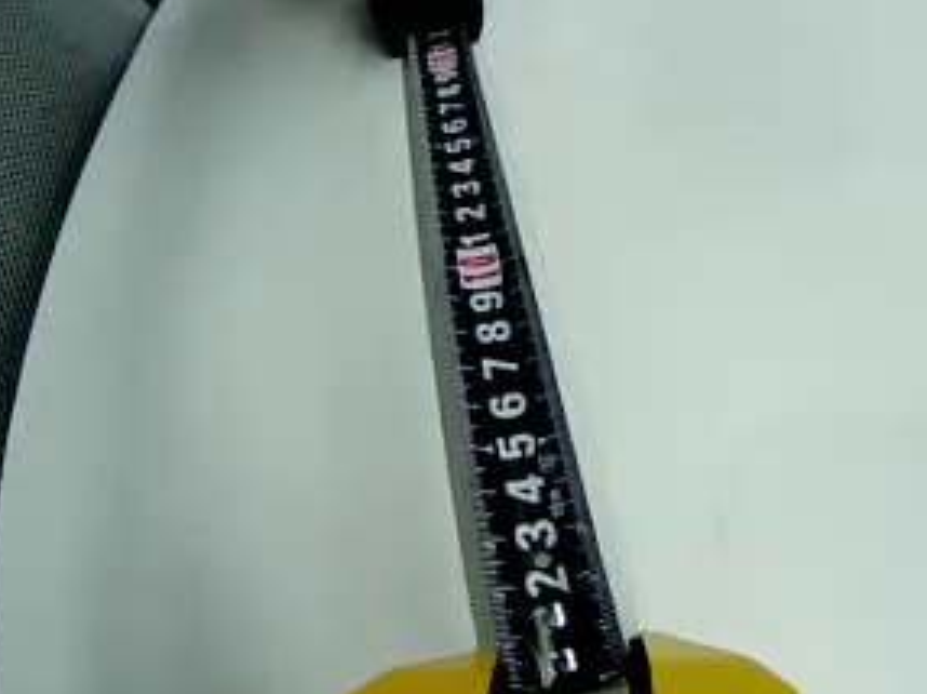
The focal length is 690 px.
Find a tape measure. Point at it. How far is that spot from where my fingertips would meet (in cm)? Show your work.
Where the fingertips would meet: at (569, 643), depth ≈ 12.5 cm
Tape measure: at (516, 484), depth ≈ 14.2 cm
Ahead = object depth - fingertip depth = 14.2 - 12.5 = 1.7 cm
Right of the fingertips ≈ -1.1 cm
Down from the fingertips ≈ -2.9 cm
Distance = √(ahead² + right² + down²) = √(1.7² + (-1.1)² + (-2.9)²) = 3.5 cm
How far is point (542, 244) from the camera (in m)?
0.190
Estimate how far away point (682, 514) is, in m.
0.145
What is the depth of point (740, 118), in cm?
21.8
